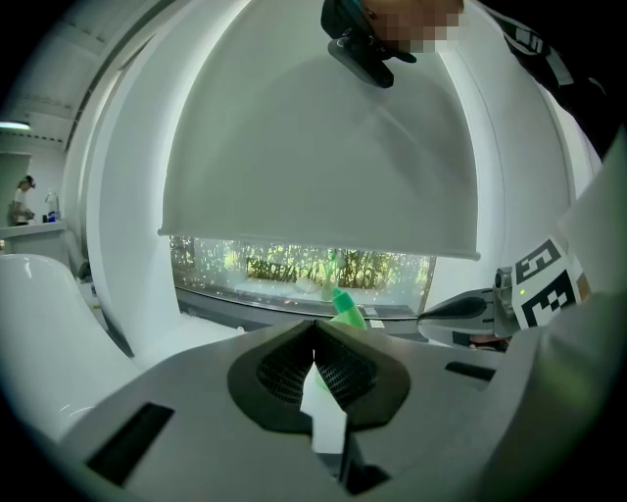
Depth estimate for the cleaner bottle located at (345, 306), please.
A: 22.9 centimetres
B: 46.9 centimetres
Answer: A
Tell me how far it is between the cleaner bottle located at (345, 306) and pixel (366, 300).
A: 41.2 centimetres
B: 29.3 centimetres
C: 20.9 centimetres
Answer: A
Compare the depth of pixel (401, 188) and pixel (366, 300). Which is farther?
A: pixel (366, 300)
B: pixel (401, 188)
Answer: A
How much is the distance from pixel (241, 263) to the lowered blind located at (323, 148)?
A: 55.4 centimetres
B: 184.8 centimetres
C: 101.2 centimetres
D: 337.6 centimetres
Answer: A
